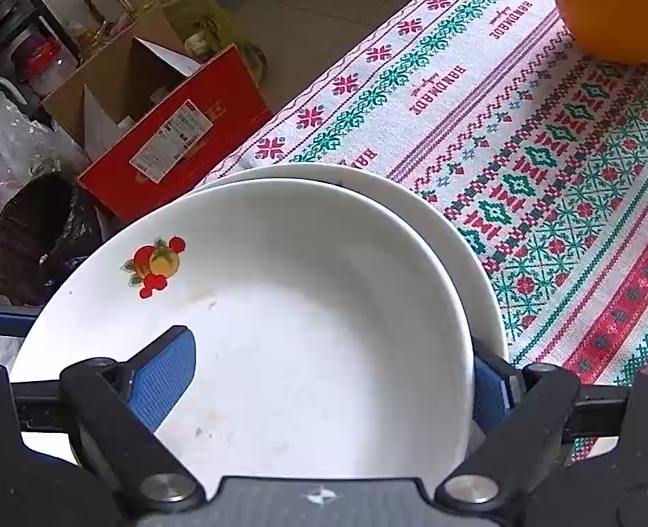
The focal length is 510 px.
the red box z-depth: 73.3 centimetres
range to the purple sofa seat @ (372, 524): not in view
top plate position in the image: (304, 332)
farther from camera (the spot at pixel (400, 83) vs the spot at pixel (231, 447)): the spot at pixel (400, 83)
